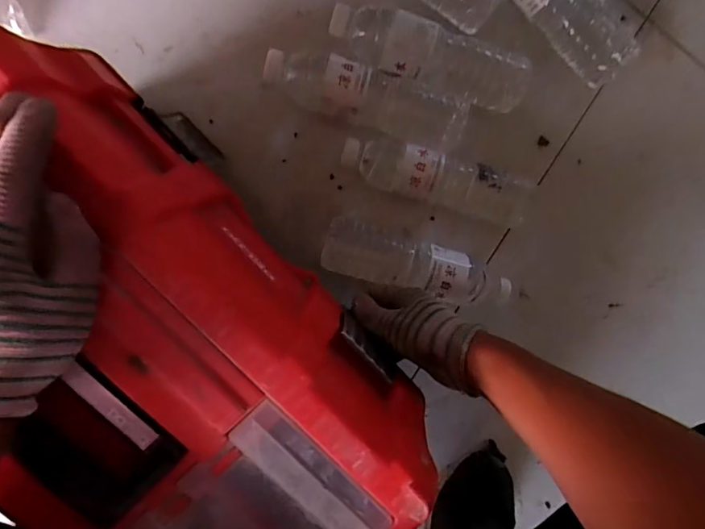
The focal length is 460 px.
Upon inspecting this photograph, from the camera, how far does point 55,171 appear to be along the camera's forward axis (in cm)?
28.0

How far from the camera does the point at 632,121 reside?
55.8cm

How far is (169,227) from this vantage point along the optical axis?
1.015 feet

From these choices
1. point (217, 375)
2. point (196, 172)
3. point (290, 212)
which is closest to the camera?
point (217, 375)

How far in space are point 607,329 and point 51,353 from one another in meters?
0.607

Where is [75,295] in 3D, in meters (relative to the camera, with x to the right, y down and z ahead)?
(-0.156, 0.017, 0.261)

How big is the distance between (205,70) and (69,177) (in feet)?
0.893

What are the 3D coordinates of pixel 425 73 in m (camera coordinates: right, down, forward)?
(0.077, -0.201, 0.490)

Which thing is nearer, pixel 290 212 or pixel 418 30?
pixel 418 30

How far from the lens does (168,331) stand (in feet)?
0.962

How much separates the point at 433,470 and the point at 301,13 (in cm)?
47.1

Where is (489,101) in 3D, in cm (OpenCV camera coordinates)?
(14.9, -17.7, 50.4)

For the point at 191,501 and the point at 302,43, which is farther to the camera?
the point at 302,43

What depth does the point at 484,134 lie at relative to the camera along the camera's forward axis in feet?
1.808

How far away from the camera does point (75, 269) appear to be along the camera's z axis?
262 mm

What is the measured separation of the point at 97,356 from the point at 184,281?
70 mm

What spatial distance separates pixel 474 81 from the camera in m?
0.499

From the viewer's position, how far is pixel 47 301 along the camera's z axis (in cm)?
24.7

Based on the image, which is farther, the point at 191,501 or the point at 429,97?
the point at 429,97

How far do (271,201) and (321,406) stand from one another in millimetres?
287

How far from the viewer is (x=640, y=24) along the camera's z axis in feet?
1.816

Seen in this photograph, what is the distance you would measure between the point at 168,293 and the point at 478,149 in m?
0.403

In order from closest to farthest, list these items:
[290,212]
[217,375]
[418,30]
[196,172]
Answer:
[217,375]
[196,172]
[418,30]
[290,212]
